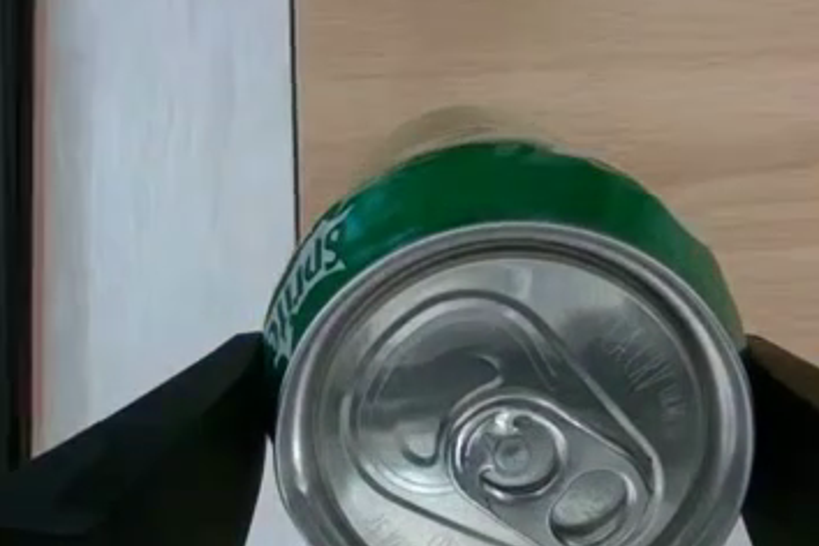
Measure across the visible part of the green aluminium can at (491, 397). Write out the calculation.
Real size ≈ 5.4 cm
Edges: (279, 415), (747, 376)
Size in pixels = √((747 - 279)² + (415 - 376)²) = 470 px
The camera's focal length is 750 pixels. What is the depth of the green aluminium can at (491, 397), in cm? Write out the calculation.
Depth = focal length · real size / size in pixels = 750 · 5.4 / 470 = 8.6 cm
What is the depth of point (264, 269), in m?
0.286
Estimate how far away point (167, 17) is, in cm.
29.2
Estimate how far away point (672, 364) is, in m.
0.085
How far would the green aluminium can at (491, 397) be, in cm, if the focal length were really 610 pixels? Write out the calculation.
Depth = focal length · real size / size in pixels = 610 · 5.4 / 470 = 7.0 cm
